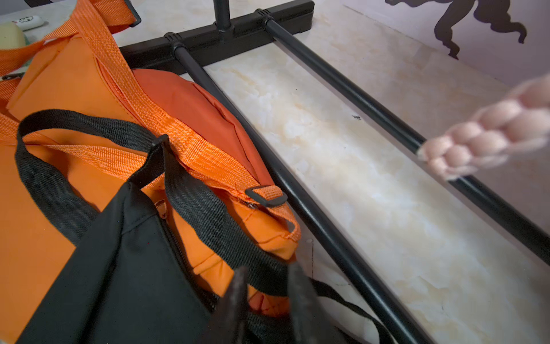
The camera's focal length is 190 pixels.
Along the camera's viewing axis, the point at x=197, y=276 is 12 cm out.
The camera is separated from the point at x=122, y=213 by 13 cm.
The camera is separated from the point at x=199, y=280 by 12 cm.
The estimated depth of the point at x=142, y=42 from the camera is 26 cm.
The depth at the point at x=349, y=35 is 40 cm.
The camera is separated from the point at x=280, y=82 by 30 cm.
